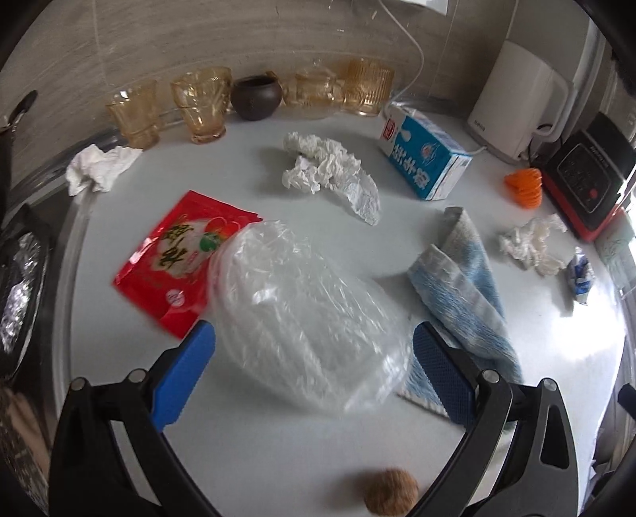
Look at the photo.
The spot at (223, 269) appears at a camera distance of 13cm.
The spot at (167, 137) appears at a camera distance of 27cm.
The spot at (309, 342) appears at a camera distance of 13cm.
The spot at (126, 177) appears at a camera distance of 23cm.
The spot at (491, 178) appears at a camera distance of 30cm.
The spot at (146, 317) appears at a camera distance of 15cm.
